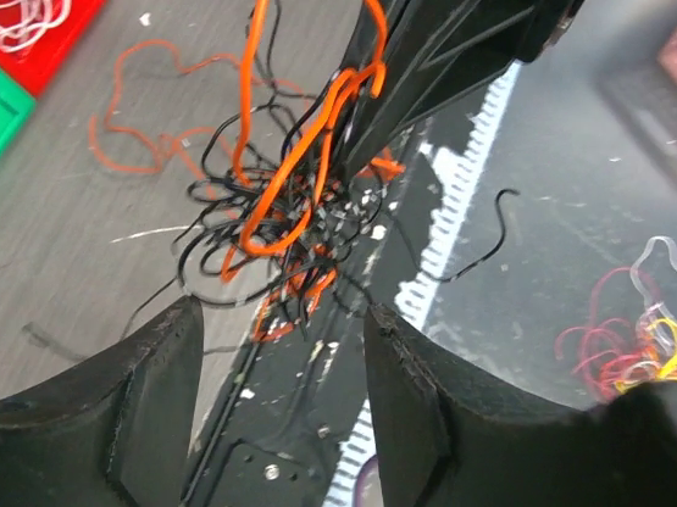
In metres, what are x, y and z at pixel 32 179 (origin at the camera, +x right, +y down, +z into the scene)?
(-0.226, -0.054, 0.367)

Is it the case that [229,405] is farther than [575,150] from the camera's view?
No

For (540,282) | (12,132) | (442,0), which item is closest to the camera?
(442,0)

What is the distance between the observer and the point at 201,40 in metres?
0.43

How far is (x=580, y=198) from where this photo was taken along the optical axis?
1.863 feet

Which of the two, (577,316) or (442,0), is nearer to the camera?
(442,0)

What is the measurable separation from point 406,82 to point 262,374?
0.32 meters

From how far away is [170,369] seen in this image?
10.3cm

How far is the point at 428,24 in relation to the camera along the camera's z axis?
0.14 metres

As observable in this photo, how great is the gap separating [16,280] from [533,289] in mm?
454

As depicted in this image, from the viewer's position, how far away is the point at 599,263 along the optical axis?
56.8 centimetres

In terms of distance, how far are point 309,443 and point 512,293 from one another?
24.1 cm

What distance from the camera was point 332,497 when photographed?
433 millimetres

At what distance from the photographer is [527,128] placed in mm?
550

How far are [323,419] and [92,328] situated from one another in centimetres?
19.7

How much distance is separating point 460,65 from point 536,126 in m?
0.41

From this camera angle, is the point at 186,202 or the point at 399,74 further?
the point at 186,202

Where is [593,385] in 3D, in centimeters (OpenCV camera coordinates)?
(25.1, 13.1, 54.9)

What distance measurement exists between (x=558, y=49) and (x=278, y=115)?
32.7cm

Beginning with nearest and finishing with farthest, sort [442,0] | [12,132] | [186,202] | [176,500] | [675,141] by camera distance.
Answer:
[176,500], [442,0], [12,132], [186,202], [675,141]

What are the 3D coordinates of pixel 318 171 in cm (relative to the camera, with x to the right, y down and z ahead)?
(-0.6, -2.3, 14.7)

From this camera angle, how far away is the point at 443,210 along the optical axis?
50.1cm

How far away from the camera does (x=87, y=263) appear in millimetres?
378
